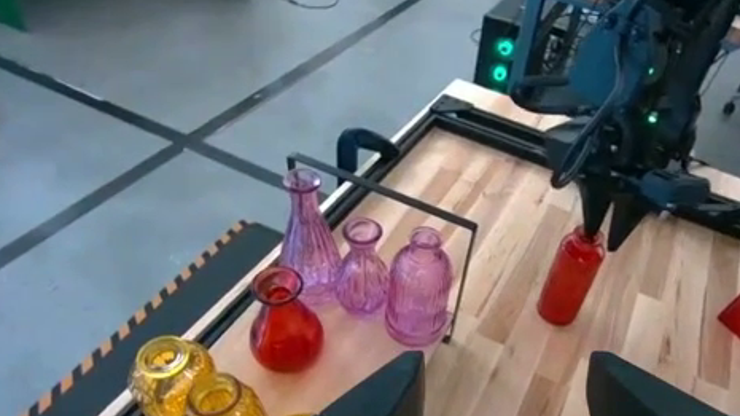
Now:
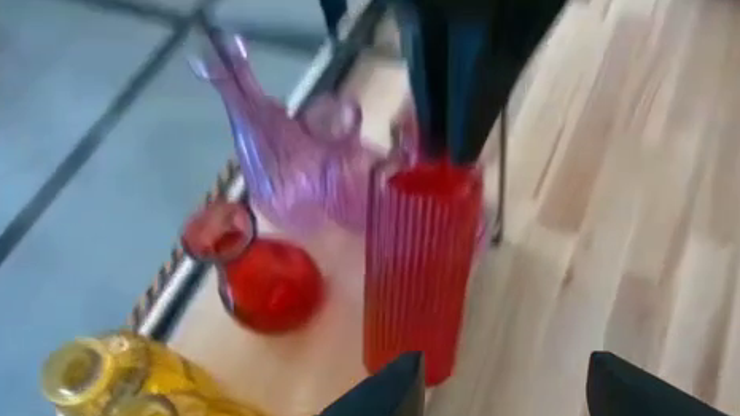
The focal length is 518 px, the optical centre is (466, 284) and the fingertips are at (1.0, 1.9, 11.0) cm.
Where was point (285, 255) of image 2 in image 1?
[306, 315]
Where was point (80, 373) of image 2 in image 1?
[168, 357]
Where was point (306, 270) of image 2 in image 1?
[316, 330]
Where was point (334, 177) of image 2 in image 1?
[350, 270]
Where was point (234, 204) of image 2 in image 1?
[289, 270]
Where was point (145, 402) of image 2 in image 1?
[216, 379]
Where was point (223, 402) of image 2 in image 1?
[257, 399]
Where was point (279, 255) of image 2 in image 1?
[303, 313]
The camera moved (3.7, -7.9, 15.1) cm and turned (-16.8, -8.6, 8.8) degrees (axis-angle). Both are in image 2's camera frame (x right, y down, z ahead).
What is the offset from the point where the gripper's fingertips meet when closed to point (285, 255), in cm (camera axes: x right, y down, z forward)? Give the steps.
In image 1: (306, 315)
Lens distortion: small
With the camera's turn undone = (306, 315) rotated by (16.8, 8.6, -8.8) degrees = (381, 181)
Parallax in x = 381 − 285 = 96 px
Pixels from centre = 381 − 466 = -85 px
Depth = (focal length × move right − pixels from centre × move ahead) / parallax = (518 × 3.7 − (-85) × 15.1) / 96 = (1916.6 − (-1283.5)) / 96 = 3200.1 / 96 = 33.3 cm
Right of the camera = (x − centre x) × depth / focal length = (285 − 466) × 33.3 / 518 = -11.6 cm
Down from the camera = (y − centre y) × depth / focal length = (255 − 284) × 33.3 / 518 = -1.9 cm
From the fingertips = (right, down, depth) − fingertips = (-11.6, -1.9, 33.3) − (1.0, 1.9, 11.0) = (-12.6, -3.8, 22.3) cm
Is that point where the fingertips would close? no
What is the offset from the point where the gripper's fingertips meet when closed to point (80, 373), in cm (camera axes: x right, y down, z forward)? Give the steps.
In image 1: (168, 357)
Lens distortion: small
With the camera's turn undone = (168, 357) rotated by (16.8, 8.6, -8.8) degrees = (268, 240)
Parallax in x = 268 − 80 = 188 px
Pixels from centre = 268 − 466 = -198 px
Depth = (focal length × move right − pixels from centre × move ahead) / parallax = (518 × 3.7 − (-198) × 15.1) / 188 = (1916.6 − (-2989.8)) / 188 = 4906.4 / 188 = 26.1 cm
Right of the camera ≈ -19.7 cm
Down from the camera ≈ 4.6 cm
From the fingertips = (right, down, depth) − fingertips = (-19.7, 4.6, 26.1) − (1.0, 1.9, 11.0) = (-20.7, 2.7, 15.1) cm
Is that point where the fingertips would close? no
